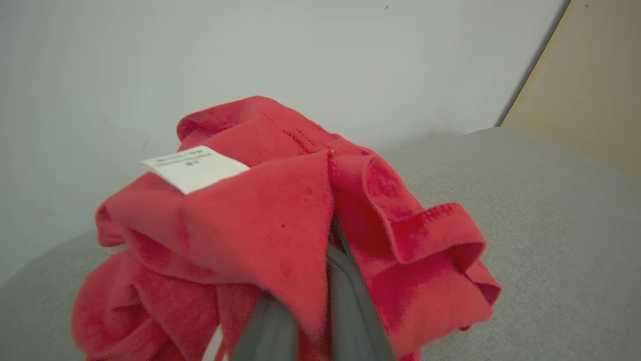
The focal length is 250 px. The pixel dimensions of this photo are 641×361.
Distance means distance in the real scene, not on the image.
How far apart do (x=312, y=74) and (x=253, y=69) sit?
94 millimetres

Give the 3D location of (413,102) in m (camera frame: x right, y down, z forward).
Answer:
(0.211, -0.213, 0.534)

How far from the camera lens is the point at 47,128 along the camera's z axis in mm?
253

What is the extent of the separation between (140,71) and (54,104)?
0.095 meters

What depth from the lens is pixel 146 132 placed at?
30.9 centimetres

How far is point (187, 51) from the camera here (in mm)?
280

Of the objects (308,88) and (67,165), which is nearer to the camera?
(67,165)

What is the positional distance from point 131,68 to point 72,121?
0.089 m

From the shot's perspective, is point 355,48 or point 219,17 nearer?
point 219,17

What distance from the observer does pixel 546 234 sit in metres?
0.249

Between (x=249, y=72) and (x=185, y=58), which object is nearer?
(x=185, y=58)

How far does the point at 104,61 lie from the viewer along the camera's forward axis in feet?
0.814

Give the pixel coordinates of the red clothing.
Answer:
(270, 220)

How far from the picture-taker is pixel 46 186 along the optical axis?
0.929ft

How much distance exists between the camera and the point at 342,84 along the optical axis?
1.361 ft

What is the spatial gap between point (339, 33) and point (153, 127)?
0.293 meters

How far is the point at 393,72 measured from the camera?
456 mm

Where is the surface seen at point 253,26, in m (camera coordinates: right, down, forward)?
(-0.082, -0.216, 0.301)

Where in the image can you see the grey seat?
[551, 210]
